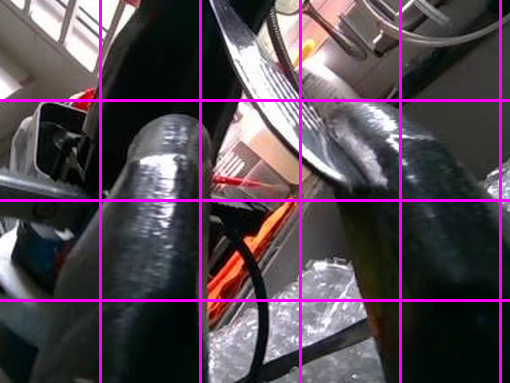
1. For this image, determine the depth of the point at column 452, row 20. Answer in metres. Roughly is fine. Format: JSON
{"value_m": 0.63}
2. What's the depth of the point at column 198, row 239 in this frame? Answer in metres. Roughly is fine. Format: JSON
{"value_m": 0.07}
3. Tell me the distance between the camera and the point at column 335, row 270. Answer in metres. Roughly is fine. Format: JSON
{"value_m": 0.32}
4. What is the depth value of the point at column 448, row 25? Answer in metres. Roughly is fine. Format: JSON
{"value_m": 0.59}
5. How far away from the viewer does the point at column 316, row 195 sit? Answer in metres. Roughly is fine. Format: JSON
{"value_m": 0.78}
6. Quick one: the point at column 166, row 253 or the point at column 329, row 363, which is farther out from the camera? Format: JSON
{"value": "point at column 329, row 363"}
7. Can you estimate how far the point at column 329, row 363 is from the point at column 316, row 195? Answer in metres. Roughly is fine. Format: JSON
{"value_m": 0.53}
